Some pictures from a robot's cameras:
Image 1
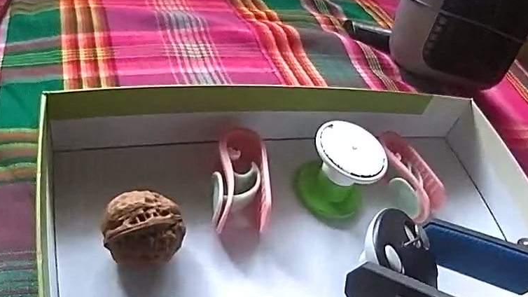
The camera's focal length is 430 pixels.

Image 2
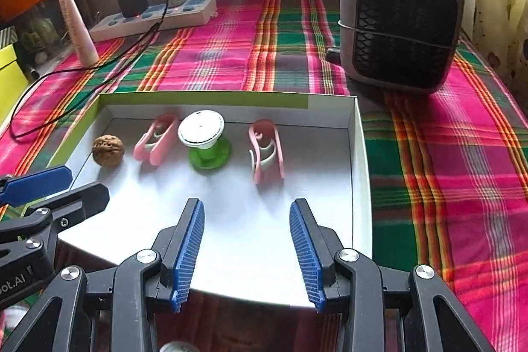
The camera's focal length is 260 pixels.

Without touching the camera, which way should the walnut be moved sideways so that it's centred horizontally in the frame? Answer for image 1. right
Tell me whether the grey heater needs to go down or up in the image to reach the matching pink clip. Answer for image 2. down
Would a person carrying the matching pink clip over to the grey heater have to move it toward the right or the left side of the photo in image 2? right
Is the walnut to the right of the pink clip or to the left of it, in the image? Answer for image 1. left
